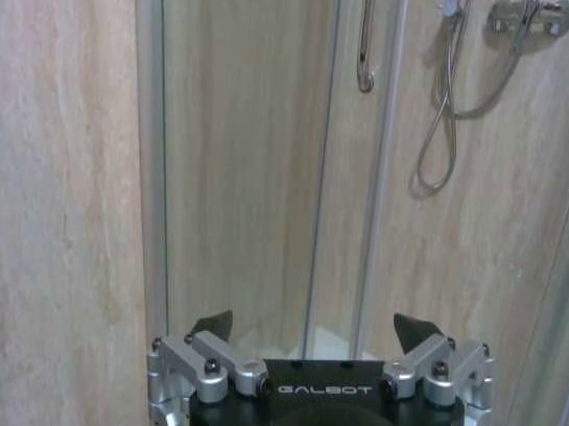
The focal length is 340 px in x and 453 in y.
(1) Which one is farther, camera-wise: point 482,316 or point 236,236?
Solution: point 482,316
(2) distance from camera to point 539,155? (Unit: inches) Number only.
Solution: 39.8
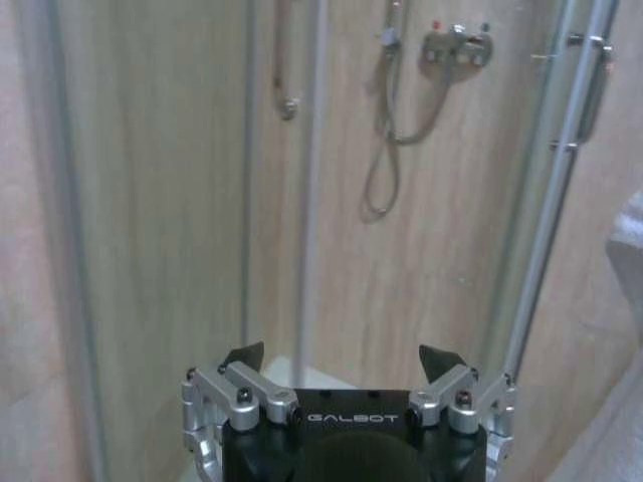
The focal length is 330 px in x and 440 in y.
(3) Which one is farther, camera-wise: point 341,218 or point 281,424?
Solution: point 341,218
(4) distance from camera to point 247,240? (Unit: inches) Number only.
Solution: 46.2
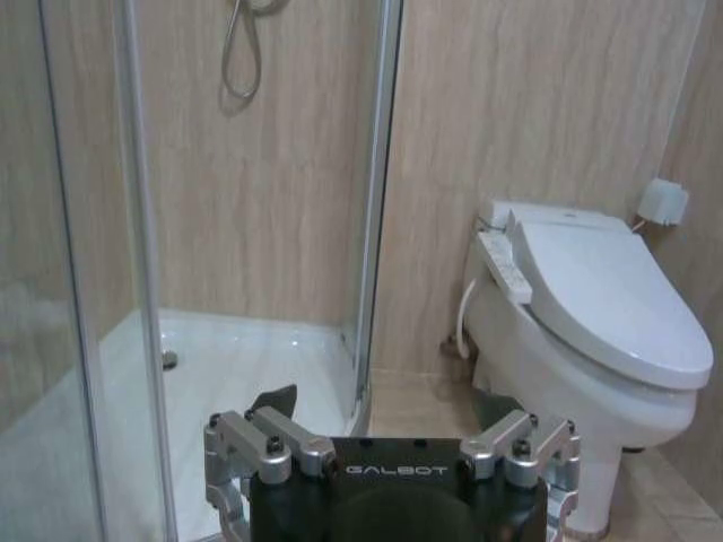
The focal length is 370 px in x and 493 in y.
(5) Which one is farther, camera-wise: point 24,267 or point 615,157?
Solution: point 615,157
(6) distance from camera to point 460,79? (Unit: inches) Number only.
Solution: 50.9
